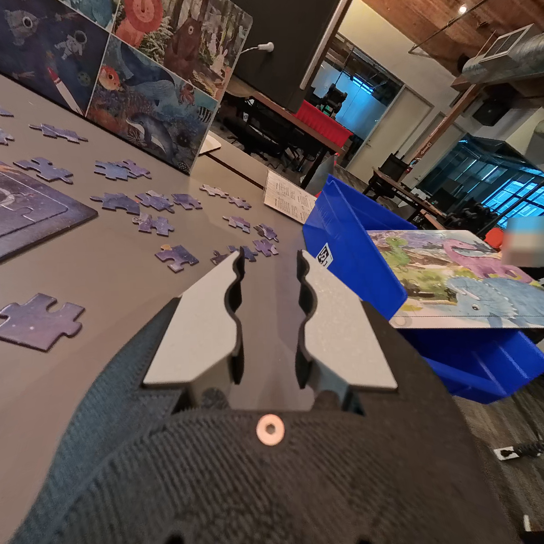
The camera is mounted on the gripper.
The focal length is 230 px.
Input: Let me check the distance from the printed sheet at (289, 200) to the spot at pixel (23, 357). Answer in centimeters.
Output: 46.8
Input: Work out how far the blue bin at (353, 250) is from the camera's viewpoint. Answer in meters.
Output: 0.247
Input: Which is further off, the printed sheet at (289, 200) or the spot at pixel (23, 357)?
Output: printed sheet at (289, 200)
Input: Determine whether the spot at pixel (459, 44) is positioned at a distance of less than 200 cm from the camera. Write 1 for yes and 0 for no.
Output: 0
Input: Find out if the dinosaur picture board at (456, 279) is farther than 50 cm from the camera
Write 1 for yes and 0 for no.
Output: 0
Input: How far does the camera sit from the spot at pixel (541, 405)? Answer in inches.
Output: 83.6
